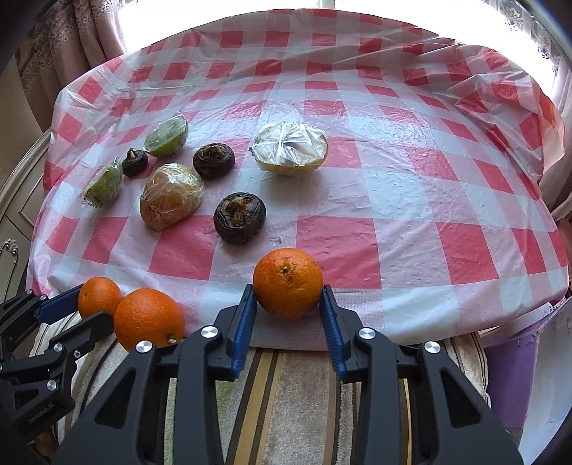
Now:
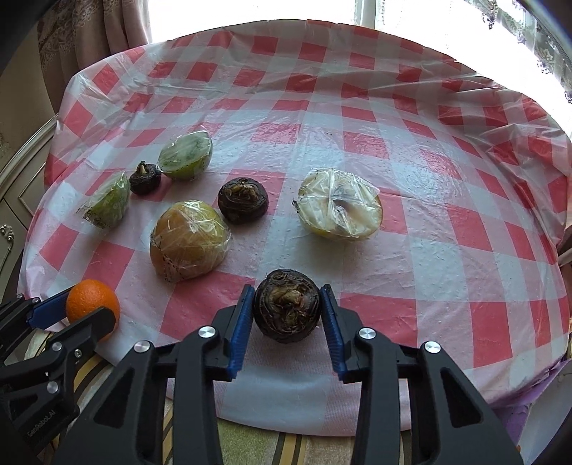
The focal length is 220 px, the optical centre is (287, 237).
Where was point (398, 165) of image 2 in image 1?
[355, 119]
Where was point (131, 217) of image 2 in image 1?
[124, 194]
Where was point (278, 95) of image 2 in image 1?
[248, 81]
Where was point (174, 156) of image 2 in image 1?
[156, 138]
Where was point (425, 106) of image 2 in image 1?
[389, 71]
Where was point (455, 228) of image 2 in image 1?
[413, 162]
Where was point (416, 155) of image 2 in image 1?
[374, 110]
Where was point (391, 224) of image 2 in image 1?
[345, 162]
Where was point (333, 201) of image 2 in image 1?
[283, 144]
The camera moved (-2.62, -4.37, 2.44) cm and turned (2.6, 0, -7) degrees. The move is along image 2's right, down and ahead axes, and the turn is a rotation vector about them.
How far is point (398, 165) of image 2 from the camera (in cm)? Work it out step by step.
In image 1: (355, 119)
Lens distortion: too large to triangulate
Estimated depth ≈ 22.2 cm
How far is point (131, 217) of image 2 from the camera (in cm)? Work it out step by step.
In image 1: (124, 194)
Lens distortion: too large to triangulate
Estimated depth ≈ 17.9 cm
